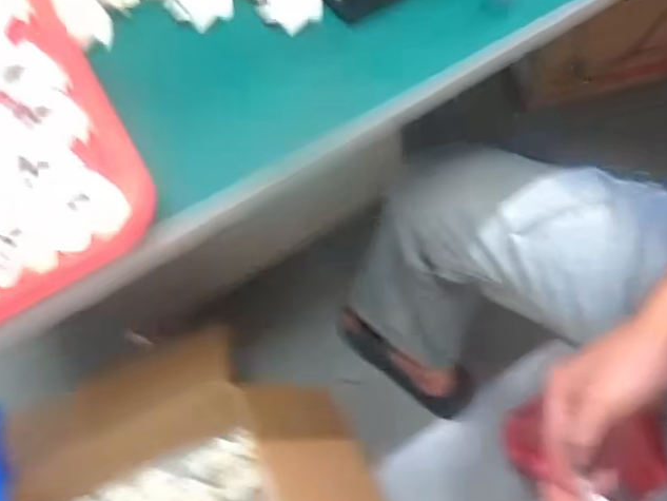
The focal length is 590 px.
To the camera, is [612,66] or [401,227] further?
[612,66]

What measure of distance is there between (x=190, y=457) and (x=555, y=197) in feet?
1.98

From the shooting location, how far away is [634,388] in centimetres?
38.3

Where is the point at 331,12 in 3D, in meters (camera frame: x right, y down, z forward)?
(0.002, -0.175, 0.431)

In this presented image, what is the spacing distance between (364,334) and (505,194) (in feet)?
1.62

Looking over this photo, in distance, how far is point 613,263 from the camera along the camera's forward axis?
527 millimetres

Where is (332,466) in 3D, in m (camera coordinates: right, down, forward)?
(0.006, 0.253, 0.720)

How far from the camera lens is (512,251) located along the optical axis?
1.842ft

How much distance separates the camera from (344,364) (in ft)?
3.38

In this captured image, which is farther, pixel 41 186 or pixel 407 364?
pixel 407 364

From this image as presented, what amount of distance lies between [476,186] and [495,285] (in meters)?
0.11

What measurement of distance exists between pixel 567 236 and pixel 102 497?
0.67 meters

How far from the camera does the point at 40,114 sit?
405 millimetres

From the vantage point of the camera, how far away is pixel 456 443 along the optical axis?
1.00m

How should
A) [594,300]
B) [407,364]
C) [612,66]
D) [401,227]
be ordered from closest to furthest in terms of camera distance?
[594,300]
[401,227]
[407,364]
[612,66]

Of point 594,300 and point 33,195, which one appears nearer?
point 33,195

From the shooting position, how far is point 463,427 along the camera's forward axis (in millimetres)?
986

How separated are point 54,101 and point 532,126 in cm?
104.3

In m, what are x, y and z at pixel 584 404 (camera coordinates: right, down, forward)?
(0.176, 0.106, 0.396)

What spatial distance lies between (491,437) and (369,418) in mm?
208

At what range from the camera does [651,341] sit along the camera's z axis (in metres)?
0.39

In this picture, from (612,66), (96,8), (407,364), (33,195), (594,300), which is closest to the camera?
(33,195)

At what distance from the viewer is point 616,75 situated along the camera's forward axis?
118.2 cm
